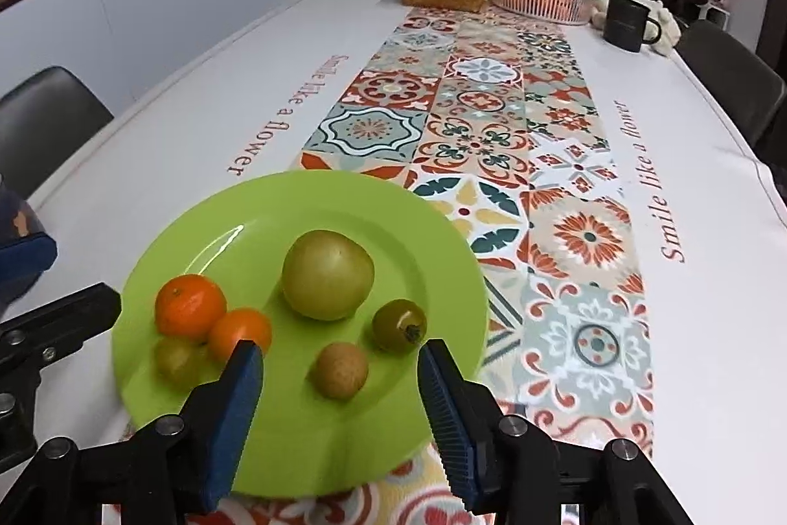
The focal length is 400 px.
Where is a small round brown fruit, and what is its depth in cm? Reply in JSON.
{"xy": [339, 370], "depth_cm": 18.2}
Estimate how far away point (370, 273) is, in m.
0.21
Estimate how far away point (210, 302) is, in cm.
20.9
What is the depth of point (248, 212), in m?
0.28
